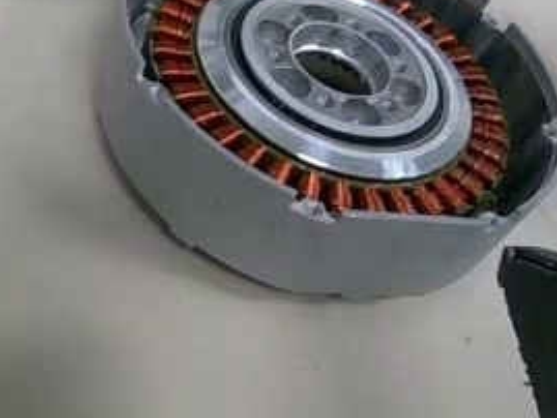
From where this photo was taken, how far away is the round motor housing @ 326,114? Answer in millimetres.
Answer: 158 mm
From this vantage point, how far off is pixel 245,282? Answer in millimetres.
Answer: 156 mm
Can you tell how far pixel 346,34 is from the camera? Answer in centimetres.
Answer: 18.0 cm
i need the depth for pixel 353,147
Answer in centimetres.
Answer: 15.5 cm
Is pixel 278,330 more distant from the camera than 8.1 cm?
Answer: yes
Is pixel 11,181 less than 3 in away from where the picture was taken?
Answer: no
